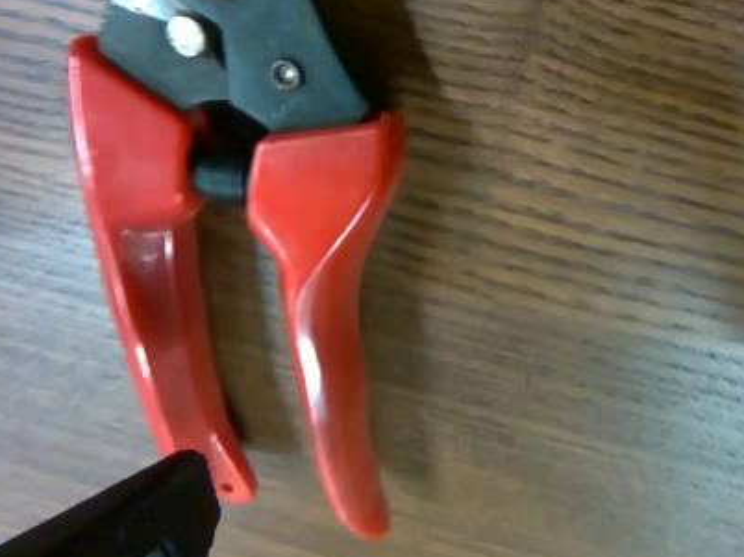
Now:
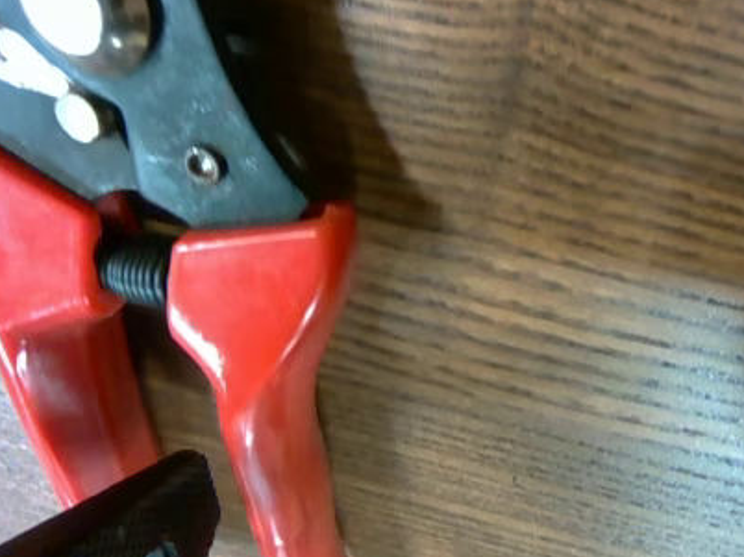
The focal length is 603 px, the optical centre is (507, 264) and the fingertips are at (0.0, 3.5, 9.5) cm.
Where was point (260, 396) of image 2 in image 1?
[317, 281]
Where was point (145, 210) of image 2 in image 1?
[232, 117]
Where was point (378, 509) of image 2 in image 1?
[406, 414]
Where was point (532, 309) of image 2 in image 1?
[544, 214]
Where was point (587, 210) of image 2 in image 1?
[592, 123]
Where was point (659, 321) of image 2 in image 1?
[652, 222]
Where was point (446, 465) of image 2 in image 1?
[468, 367]
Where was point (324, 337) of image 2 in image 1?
[372, 234]
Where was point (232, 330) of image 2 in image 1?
[299, 218]
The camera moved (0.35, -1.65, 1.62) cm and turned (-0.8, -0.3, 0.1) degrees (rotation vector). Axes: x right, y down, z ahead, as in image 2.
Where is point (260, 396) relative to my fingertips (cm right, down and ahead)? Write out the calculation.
Match in image 1: (317, 281)
Lens distortion: small
Without the rotation = (317, 281) rotated by (0.8, 0.3, -0.1) degrees = (321, 273)
Parallax in y = 273 − 396 = -123 px
Pixels from centre = 273 − 264 = 9 px
Depth = (focal length × move down − pixels from centre × move ahead) ÷ parallax = (603 × (-1.65) − 9 × 1.62) ÷ (-123) = (-994.95 − 14.58) ÷ (-123) = -1009.53 ÷ (-123) = 8.2 cm
Right of the camera = (x − centre x) × depth ÷ focal length = (260 − 507) × 8.2 ÷ 603 = -3.4 cm
Down from the camera = (y − centre y) × depth ÷ focal length = (396 − 264) × 8.2 ÷ 603 = 1.8 cm
Offset = (right, down, depth) − fingertips = (-3.4, 1.8, 8.2) − (0.0, 3.5, 9.5) = (-3.4, -1.7, -1.3) cm
Would the fingertips close on that exact spot? no
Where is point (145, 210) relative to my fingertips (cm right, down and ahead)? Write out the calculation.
Match in image 1: (232, 117)
Lens distortion: small
Without the rotation = (232, 117) rotated by (0.8, 0.3, -0.1) degrees = (235, 109)
Parallax in y = 109 − 210 = -101 px
Pixels from centre = 109 − 264 = -155 px
Depth = (focal length × move down − pixels from centre × move ahead) ÷ parallax = (603 × (-1.65) − (-155) × 1.62) ÷ (-101) = (-994.95 − (-251.1)) ÷ (-101) = -743.85 ÷ (-101) = 7.4 cm
Right of the camera = (x − centre x) × depth ÷ focal length = (145 − 507) × 7.4 ÷ 603 = -4.4 cm
Down from the camera = (y − centre y) × depth ÷ focal length = (210 − 264) × 7.4 ÷ 603 = -0.7 cm
Offset = (right, down, depth) − fingertips = (-4.4, -0.7, 7.4) − (0.0, 3.5, 9.5) = (-4.4, -4.2, -2.1) cm
Would the fingertips close on that exact spot? no
